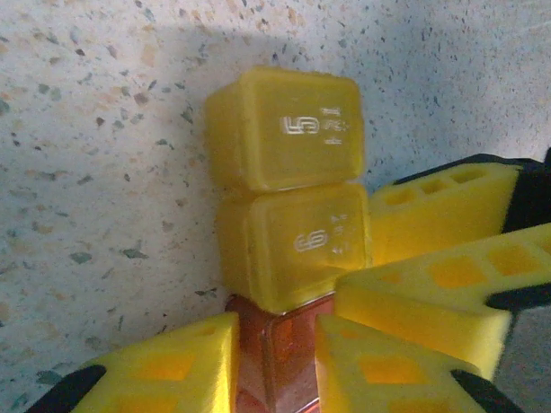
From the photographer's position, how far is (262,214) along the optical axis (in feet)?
0.268

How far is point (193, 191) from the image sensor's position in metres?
0.096

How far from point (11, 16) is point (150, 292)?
0.067m

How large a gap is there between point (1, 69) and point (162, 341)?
0.064 meters

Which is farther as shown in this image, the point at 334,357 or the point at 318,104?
the point at 318,104

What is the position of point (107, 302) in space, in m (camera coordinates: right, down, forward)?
(-0.040, 0.023, 0.083)

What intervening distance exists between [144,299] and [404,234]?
3.27 inches

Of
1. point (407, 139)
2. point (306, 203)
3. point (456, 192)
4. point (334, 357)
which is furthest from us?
point (407, 139)

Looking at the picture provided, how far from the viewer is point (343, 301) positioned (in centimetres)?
9.0

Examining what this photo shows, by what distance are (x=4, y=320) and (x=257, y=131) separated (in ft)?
0.216

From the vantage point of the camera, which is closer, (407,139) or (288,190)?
(288,190)

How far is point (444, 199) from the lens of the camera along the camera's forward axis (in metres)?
0.113

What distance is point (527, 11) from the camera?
26.0cm

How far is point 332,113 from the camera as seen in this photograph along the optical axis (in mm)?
93

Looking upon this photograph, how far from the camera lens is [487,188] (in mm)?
111

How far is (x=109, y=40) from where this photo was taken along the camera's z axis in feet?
0.267

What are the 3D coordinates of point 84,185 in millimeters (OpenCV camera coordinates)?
(-44, -5, 79)

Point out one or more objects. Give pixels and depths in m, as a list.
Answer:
- translucent yellow-amber pill strip (285, 182): 0.084 m
